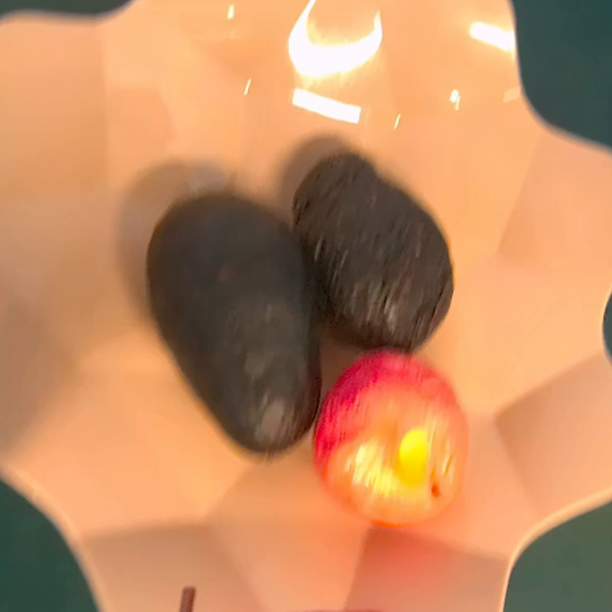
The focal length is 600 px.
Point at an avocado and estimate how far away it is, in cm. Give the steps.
Location: (225, 259)
Endpoints: (199, 197), (284, 449)
Size in the image = √((284 - 199)² + (449 - 197)²) = 266 px
Real size ≈ 8.3 cm
Depth = focal length · real size / size in the image = 600 · 8.3 / 266 = 18.7 cm
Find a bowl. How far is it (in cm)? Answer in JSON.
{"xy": [260, 62], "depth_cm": 22.6}
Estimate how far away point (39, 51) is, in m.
0.181
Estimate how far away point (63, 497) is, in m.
0.181
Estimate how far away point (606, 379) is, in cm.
22.8
